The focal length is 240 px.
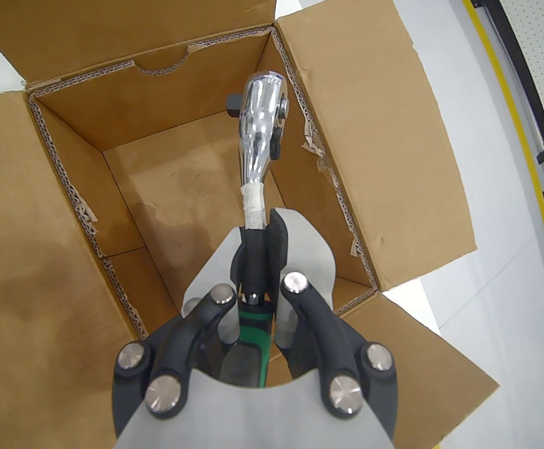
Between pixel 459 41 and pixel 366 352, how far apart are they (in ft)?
7.16

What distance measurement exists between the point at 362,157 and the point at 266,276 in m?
0.19

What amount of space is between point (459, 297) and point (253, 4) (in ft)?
5.71

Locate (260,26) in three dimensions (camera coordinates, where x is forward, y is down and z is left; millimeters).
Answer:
(229, -197, 12)

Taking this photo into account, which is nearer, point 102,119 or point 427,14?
point 102,119

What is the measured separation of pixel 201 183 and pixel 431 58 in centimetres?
174.4

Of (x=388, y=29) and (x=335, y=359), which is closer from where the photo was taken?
(x=335, y=359)

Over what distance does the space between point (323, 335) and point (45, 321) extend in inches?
8.02

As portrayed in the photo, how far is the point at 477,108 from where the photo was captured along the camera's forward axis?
1470 mm

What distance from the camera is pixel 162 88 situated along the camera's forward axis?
0.819 ft

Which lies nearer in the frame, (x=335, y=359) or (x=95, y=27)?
(x=335, y=359)

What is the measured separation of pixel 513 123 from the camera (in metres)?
1.56

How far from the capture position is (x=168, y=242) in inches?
13.68

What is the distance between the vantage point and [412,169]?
0.832 feet

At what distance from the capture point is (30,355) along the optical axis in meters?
0.16

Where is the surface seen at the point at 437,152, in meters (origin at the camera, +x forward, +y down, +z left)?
(0.252, -0.074, -0.174)

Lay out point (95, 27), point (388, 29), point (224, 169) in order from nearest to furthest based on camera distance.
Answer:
point (95, 27)
point (388, 29)
point (224, 169)

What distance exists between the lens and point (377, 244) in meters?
0.26

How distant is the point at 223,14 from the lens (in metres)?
0.20

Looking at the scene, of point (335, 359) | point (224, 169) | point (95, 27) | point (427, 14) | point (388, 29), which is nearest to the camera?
point (335, 359)

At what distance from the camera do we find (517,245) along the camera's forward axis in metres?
1.56

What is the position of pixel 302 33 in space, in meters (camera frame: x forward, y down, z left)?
(0.231, -0.190, -0.030)

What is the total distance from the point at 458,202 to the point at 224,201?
298 mm
